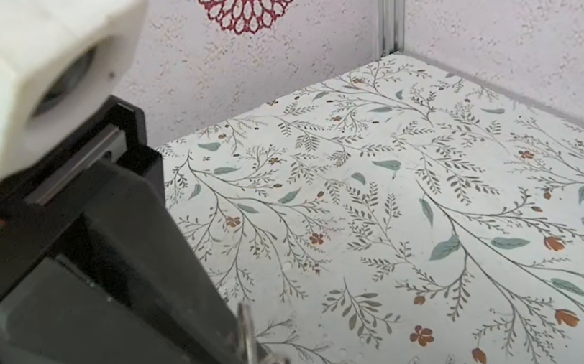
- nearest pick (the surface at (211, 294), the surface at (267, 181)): the surface at (211, 294)
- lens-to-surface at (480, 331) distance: 379 mm
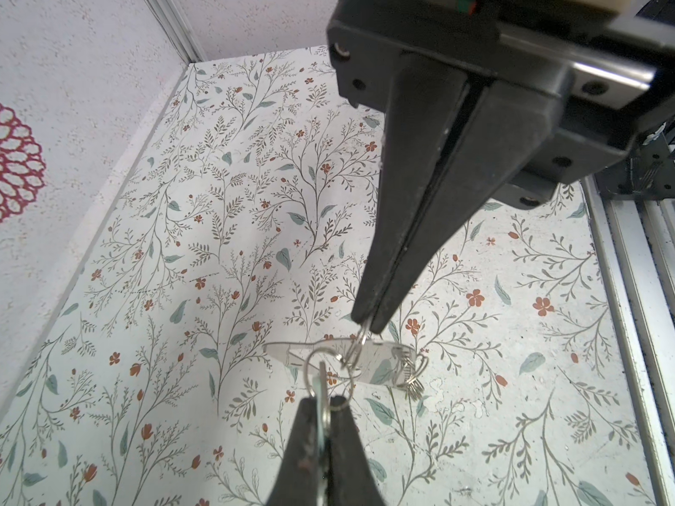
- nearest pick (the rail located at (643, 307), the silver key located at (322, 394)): the silver key
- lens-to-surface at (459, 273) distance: 334 mm
